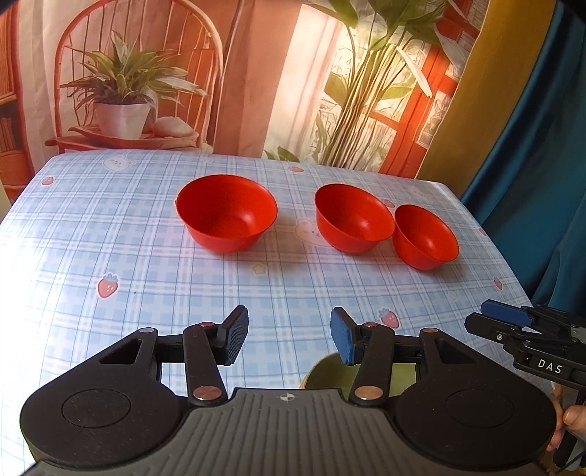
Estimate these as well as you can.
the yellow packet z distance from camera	No yellow packet visible.
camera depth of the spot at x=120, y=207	31 centimeters.
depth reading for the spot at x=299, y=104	49 centimeters.
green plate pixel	x=326, y=374
